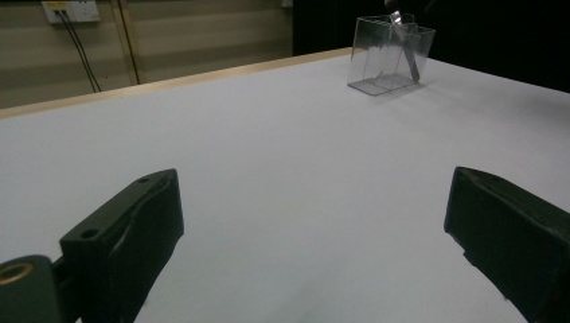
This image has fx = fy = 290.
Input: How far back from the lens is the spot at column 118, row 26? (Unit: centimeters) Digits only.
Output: 123.5
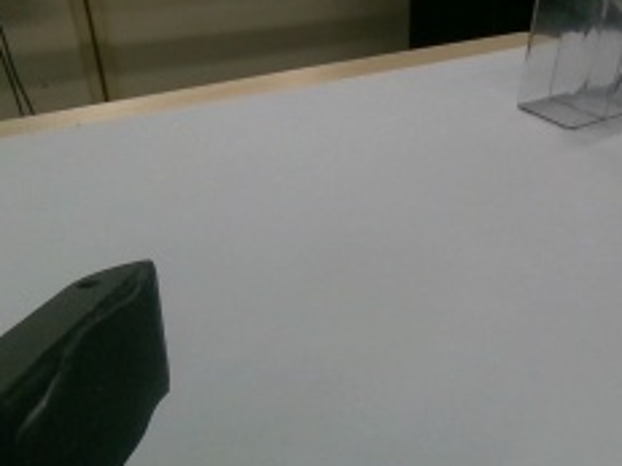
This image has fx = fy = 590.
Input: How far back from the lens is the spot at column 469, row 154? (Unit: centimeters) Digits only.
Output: 39.5
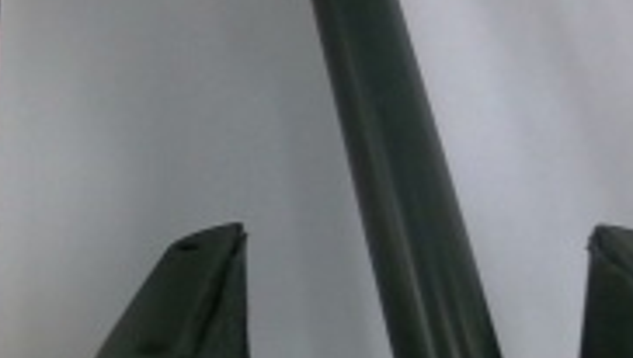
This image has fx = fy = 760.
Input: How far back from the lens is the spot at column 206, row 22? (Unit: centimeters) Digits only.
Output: 19.4
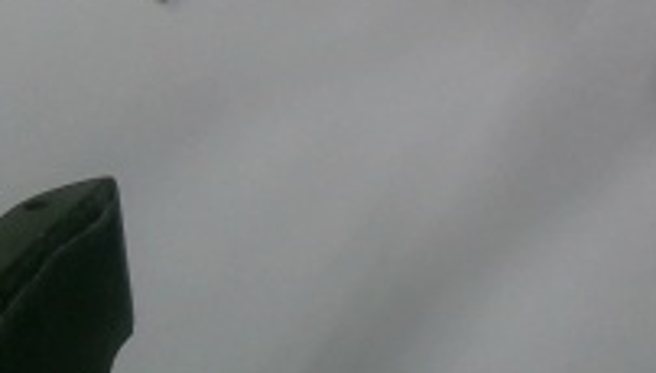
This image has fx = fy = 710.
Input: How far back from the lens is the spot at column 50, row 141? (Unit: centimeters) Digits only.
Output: 20.4
